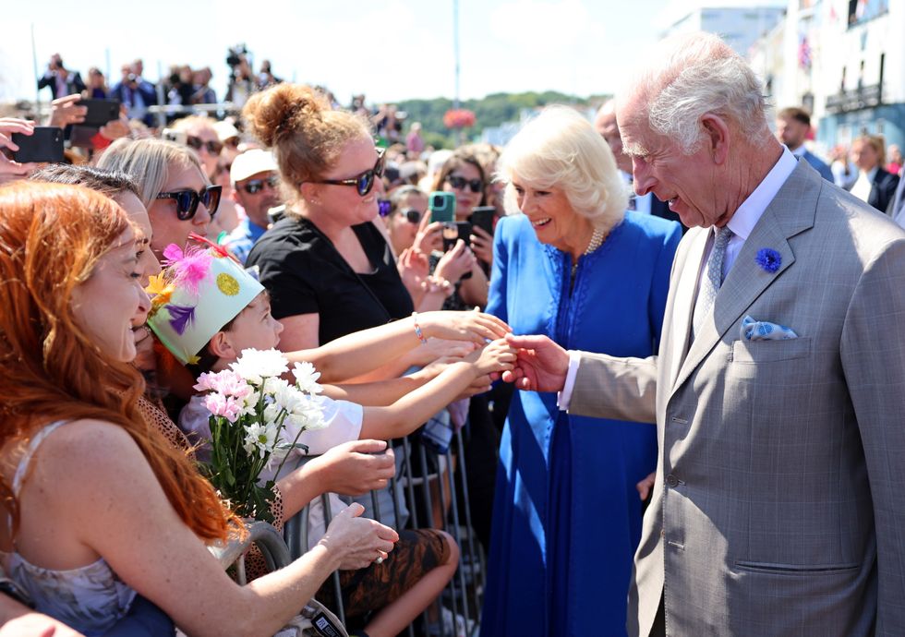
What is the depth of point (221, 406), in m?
2.074
